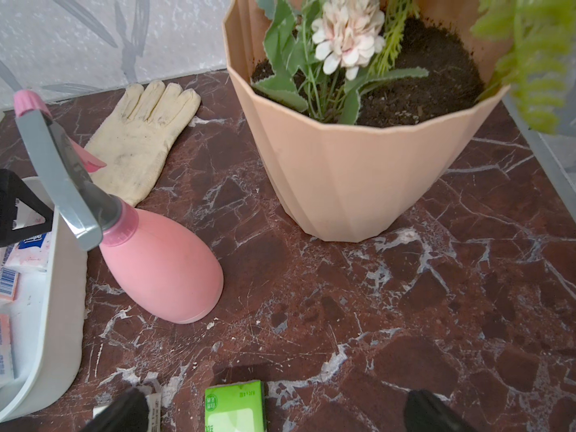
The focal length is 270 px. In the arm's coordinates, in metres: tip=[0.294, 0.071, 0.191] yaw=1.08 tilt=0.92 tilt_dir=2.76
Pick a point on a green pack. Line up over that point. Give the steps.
Green pack: pixel (234, 428)
Where the gripper would land: (304, 389)
Gap right in the picture ~ -0.058 m
Gap up in the picture ~ -0.029 m
Picture right, in the arm's axes = (cos(yaw), sin(yaw)) = (cos(1.08), sin(1.08)) = (0.471, 0.882)
Picture up, in the arm's axes = (-sin(yaw), cos(yaw)) = (-0.882, 0.471)
Move = gap right * picture right + gap up * picture up = -0.058 * (0.471, 0.882) + (-0.029) * (-0.882, 0.471) = (-0.002, -0.065) m
New position = tip + move = (0.294, 0.071) + (-0.002, -0.065) = (0.292, 0.006) m
Length of the move = sqrt((-0.002)**2 + (-0.065)**2) = 0.065 m
Lined up before the move (within 0.02 m)? 0.065 >= 0.02, so no
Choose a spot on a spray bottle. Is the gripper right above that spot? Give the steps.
Spray bottle: pixel (162, 263)
Where the gripper would land: (304, 389)
Gap right in the picture ~ -0.103 m
Gap up in the picture ~ 0.083 m
Picture right, in the arm's axes = (cos(yaw), sin(yaw)) = (cos(1.08), sin(1.08)) = (0.471, 0.882)
Picture up, in the arm's axes = (-sin(yaw), cos(yaw)) = (-0.882, 0.471)
Move = gap right * picture right + gap up * picture up = -0.103 * (0.471, 0.882) + 0.083 * (-0.882, 0.471) = (-0.122, -0.052) m
New position = tip + move = (0.294, 0.071) + (-0.122, -0.052) = (0.172, 0.019) m
Length of the move = sqrt((-0.122)**2 + (-0.052)**2) = 0.133 m
Lined up (within 0.02 m)? 0.133 >= 0.02, so no
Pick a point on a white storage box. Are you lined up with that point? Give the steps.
White storage box: pixel (46, 310)
Where the gripper would land: (304, 389)
Gap right in the picture ~ -0.235 m
Gap up in the picture ~ 0.059 m
Picture right, in the arm's axes = (cos(yaw), sin(yaw)) = (cos(1.08), sin(1.08)) = (0.471, 0.882)
Picture up, in the arm's axes = (-sin(yaw), cos(yaw)) = (-0.882, 0.471)
Move = gap right * picture right + gap up * picture up = -0.235 * (0.471, 0.882) + 0.059 * (-0.882, 0.471) = (-0.163, -0.179) m
New position = tip + move = (0.294, 0.071) + (-0.163, -0.179) = (0.131, -0.108) m
Length of the move = sqrt((-0.163)**2 + (-0.179)**2) = 0.242 m
Lined up (within 0.02 m)? 0.242 >= 0.02, so no
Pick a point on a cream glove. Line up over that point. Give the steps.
Cream glove: pixel (132, 142)
Where the gripper would land: (304, 389)
Gap right in the picture ~ -0.246 m
Gap up in the picture ~ 0.307 m
Picture right, in the arm's axes = (cos(yaw), sin(yaw)) = (cos(1.08), sin(1.08)) = (0.471, 0.882)
Picture up, in the arm's axes = (-sin(yaw), cos(yaw)) = (-0.882, 0.471)
Move = gap right * picture right + gap up * picture up = -0.246 * (0.471, 0.882) + 0.307 * (-0.882, 0.471) = (-0.387, -0.072) m
New position = tip + move = (0.294, 0.071) + (-0.387, -0.072) = (-0.093, -0.001) m
Length of the move = sqrt((-0.387)**2 + (-0.072)**2) = 0.394 m
Lined up before the move (within 0.02 m)? 0.394 >= 0.02, so no
